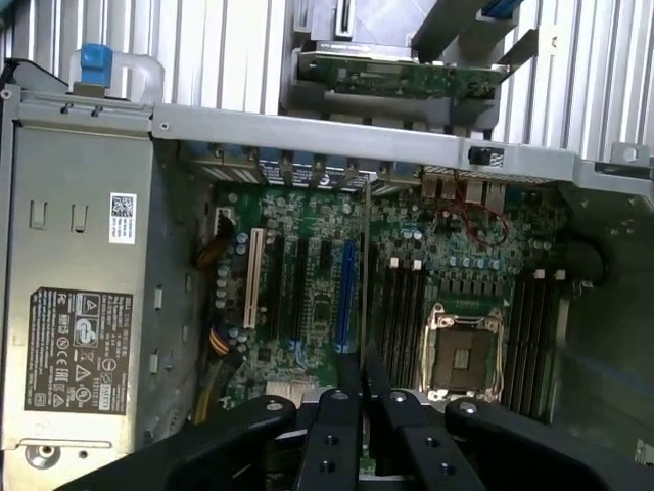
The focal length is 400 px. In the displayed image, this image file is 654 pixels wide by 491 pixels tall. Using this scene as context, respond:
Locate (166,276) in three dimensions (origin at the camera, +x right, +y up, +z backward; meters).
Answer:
(-0.098, -0.016, -0.246)

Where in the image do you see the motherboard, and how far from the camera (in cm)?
[409,298], 36.8 cm

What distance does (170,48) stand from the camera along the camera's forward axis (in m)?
0.357

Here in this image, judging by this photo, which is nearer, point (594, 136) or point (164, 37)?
point (164, 37)

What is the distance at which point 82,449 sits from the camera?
0.687 ft

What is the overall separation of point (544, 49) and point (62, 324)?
0.330 meters

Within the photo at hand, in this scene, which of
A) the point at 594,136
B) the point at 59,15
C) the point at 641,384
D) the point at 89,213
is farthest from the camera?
the point at 594,136

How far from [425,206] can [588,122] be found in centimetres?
19.6

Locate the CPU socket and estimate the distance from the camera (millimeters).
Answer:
(463, 353), 377 millimeters

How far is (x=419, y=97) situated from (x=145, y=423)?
325 millimetres

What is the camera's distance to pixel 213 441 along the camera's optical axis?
3.33 inches

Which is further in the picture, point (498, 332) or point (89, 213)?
point (498, 332)

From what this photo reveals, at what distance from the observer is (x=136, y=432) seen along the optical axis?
21.7 cm

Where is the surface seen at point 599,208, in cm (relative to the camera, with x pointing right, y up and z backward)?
(20.5, 3.2, -29.8)

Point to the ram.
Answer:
(366, 277)

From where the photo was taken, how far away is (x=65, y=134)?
0.198 meters

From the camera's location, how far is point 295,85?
1.082 ft

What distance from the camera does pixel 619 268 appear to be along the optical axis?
1.042 ft

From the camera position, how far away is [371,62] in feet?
0.974

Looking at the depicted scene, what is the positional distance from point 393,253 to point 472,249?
7.5 cm
